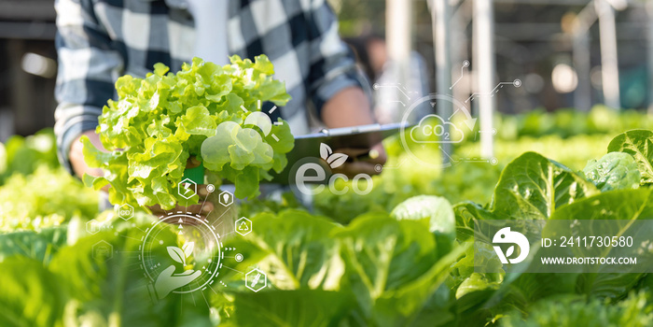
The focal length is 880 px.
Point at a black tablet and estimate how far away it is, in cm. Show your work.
Position in the image: (336, 143)
Endpoints: (272, 173), (407, 126)
Size in the image = sqrt((407 - 272)**2 + (173 - 126)**2) = 143 px
Physical size ~ 18.6 cm
Depth = focal length * physical size / size in the image = 880 * 18.6 / 143 = 114.5 cm
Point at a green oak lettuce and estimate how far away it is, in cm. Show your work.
Position in the image: (188, 132)
Endpoints: (86, 160), (289, 98)
Size in the image = sqrt((289 - 86)**2 + (160 - 98)**2) = 212 px
Physical size ~ 24.2 cm
Depth = focal length * physical size / size in the image = 880 * 24.2 / 212 = 100.5 cm
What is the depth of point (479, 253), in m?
0.966
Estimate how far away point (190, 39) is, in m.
1.584
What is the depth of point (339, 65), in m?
1.727
